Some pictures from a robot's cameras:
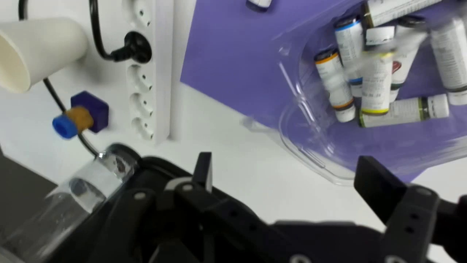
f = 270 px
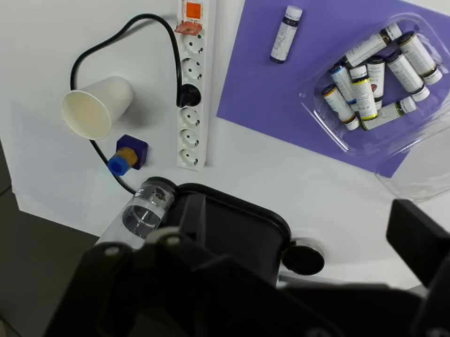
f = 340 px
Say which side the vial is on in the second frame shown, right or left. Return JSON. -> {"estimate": "right"}
